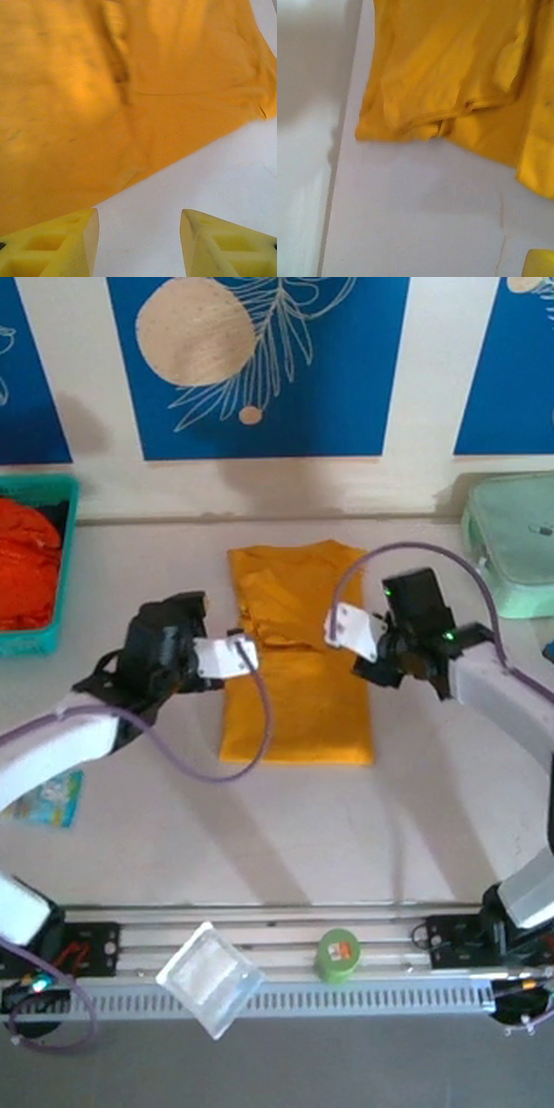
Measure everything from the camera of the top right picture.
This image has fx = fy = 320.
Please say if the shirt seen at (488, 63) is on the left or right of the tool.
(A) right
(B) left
A

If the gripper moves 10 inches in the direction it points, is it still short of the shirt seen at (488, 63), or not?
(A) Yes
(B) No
B

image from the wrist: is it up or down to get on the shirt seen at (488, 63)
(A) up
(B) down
A

